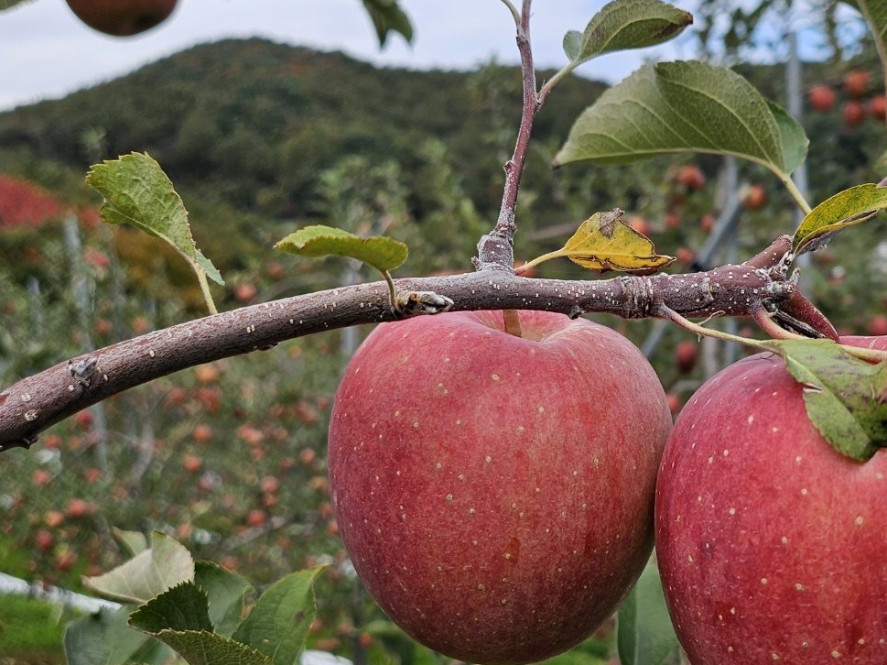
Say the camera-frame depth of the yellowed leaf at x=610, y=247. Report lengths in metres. About 0.328 m
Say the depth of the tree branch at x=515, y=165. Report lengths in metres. About 0.346 m
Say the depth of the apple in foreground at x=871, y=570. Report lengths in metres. About 0.289 m
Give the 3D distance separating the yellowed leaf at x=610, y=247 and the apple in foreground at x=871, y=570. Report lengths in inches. About 3.7 in
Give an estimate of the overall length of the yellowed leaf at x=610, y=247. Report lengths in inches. About 1.3 in
